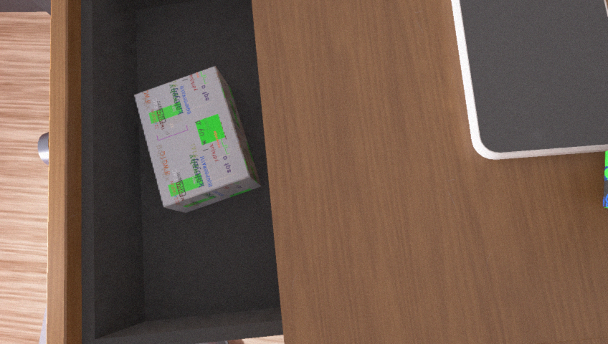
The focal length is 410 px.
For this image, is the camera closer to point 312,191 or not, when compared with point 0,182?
Yep.
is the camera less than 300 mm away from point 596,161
Yep.
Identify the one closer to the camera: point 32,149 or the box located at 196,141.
The box located at 196,141.
